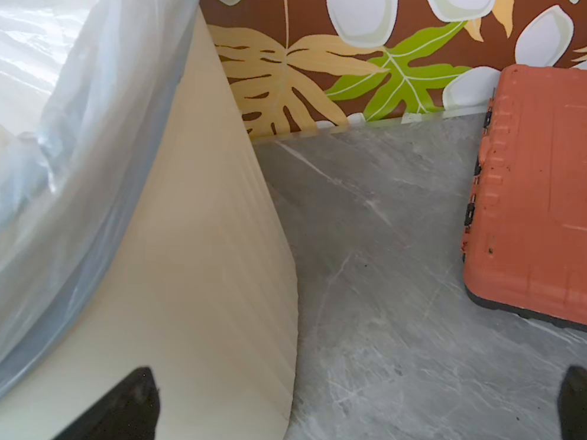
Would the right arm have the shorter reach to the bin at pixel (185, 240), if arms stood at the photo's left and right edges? no
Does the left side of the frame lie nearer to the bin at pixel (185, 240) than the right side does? yes
